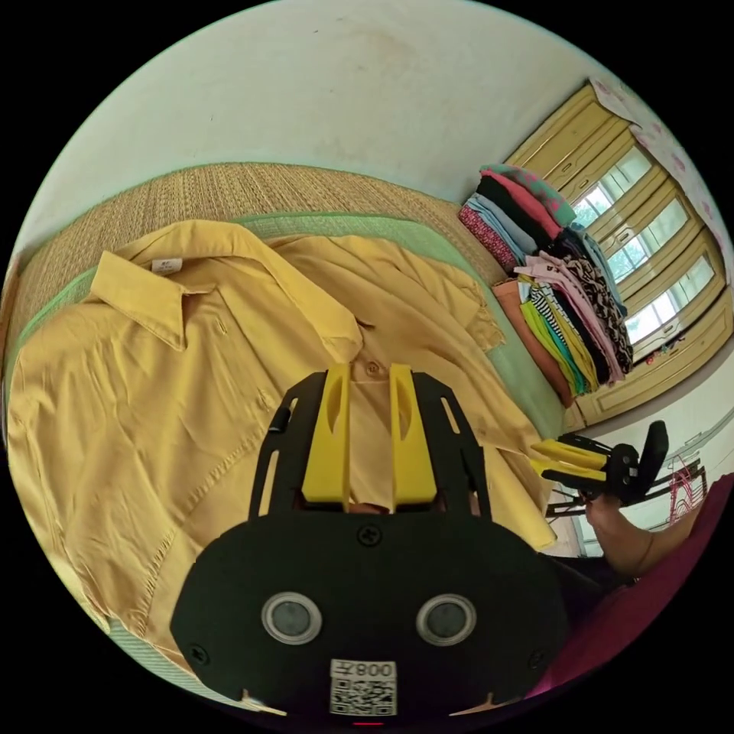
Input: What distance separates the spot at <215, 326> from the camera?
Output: Around 20.5 centimetres.
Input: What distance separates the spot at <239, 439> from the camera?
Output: Around 17.9 centimetres.
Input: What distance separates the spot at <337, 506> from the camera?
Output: Around 6.0 centimetres.
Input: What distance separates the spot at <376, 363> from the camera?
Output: Around 25.9 centimetres.
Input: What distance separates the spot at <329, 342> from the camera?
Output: Around 24.1 centimetres.
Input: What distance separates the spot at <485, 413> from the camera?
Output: Around 30.2 centimetres.
